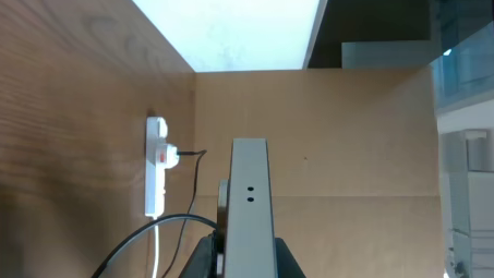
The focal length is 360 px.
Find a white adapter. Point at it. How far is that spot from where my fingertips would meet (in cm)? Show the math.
Where the fingertips would meet: at (250, 255), depth ≈ 9.5 cm
White adapter: at (161, 152), depth ≈ 72.4 cm
Forward = object depth − fingertip depth = 72.4 − 9.5 = 62.9 cm
Right of the fingertips ≈ -18.7 cm
Down from the fingertips ≈ 1.1 cm
Total distance = √(forward² + right² + down²) = √(62.9² + (-18.7)² + 1.1²) = 65.6 cm
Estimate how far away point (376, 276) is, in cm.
105.5
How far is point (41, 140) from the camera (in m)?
0.409
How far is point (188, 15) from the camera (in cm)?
74.6
